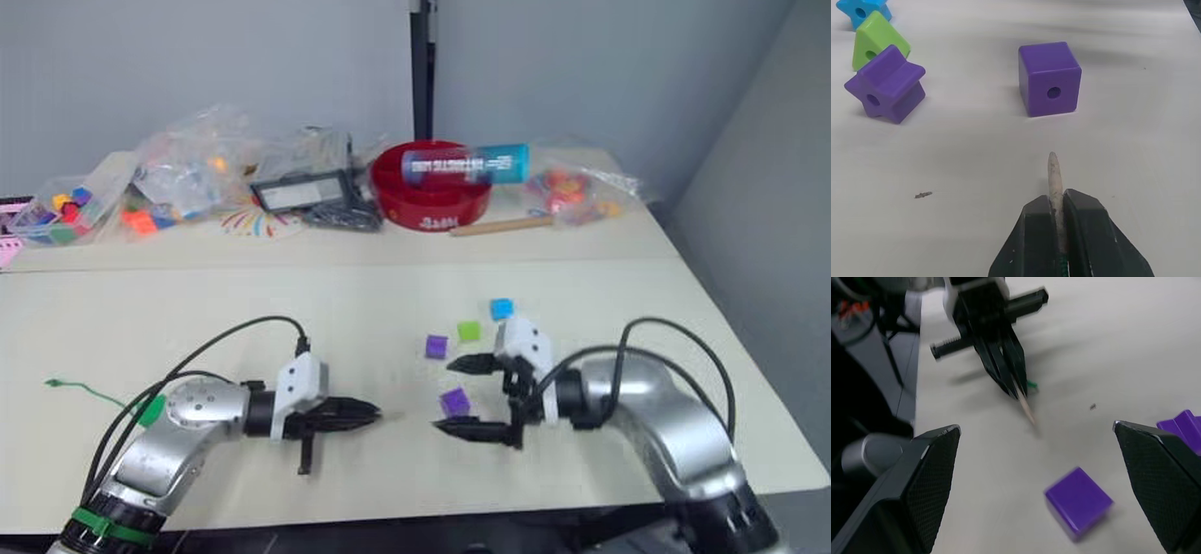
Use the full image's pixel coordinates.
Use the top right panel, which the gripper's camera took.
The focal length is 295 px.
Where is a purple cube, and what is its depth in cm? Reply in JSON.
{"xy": [1049, 78], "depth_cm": 15.0}
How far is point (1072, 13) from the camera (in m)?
0.259
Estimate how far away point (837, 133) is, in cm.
15.8
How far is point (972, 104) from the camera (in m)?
0.174
